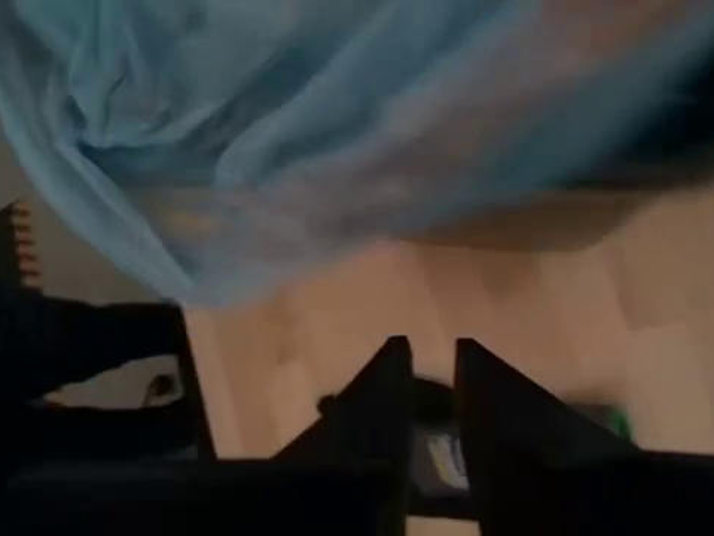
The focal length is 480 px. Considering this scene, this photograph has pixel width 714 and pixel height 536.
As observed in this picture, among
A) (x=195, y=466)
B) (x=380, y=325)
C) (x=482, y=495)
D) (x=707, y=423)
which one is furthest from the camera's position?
(x=380, y=325)

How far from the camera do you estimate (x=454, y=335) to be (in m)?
0.43

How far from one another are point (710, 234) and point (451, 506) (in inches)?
11.72

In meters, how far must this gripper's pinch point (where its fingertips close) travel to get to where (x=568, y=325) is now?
0.32

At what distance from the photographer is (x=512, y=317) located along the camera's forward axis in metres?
0.41

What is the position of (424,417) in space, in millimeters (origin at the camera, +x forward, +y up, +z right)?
(412, -130, 59)

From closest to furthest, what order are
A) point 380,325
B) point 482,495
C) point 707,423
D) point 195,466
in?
point 195,466 → point 482,495 → point 707,423 → point 380,325

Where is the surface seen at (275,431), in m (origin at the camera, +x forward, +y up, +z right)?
(0.493, -0.167, -0.082)

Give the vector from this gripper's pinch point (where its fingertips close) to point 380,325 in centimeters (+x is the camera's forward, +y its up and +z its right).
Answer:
(35.8, -3.7, 0.7)

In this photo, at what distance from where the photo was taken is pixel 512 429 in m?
0.06

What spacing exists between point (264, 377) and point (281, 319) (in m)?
0.06

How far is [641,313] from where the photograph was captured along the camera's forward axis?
1.195 ft

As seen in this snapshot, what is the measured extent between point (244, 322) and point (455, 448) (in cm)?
26.7

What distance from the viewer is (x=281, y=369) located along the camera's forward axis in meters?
0.51

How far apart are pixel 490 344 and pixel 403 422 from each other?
35.9 cm

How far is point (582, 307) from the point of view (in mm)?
385

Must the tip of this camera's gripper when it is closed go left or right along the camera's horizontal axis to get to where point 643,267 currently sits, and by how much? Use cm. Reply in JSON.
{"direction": "right", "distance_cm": 21.4}

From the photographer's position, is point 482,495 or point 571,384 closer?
point 482,495

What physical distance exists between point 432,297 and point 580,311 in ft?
0.43

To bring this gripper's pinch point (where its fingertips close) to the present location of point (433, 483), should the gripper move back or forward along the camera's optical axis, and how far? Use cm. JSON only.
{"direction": "forward", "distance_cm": 28.6}

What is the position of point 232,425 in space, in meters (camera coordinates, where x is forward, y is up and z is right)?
(0.505, -0.164, -0.129)

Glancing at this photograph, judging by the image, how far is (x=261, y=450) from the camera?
49.3 centimetres

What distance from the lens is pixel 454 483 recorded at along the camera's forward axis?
387mm

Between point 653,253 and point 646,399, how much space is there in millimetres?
115

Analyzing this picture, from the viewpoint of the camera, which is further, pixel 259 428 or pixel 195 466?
pixel 259 428

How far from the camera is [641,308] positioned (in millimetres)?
365

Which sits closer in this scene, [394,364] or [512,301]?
[394,364]
